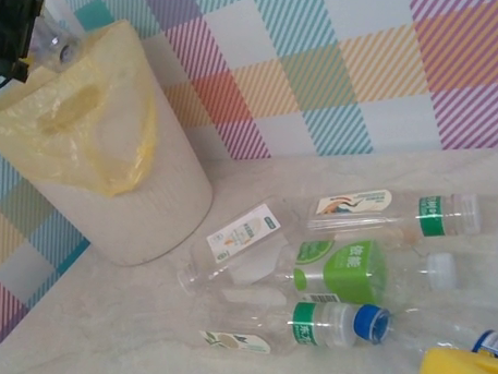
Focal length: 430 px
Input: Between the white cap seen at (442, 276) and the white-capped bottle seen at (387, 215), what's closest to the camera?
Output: white cap
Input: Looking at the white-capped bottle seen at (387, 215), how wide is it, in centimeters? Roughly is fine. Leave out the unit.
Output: 5
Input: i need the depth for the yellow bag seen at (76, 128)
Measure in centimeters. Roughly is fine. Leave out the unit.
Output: 52
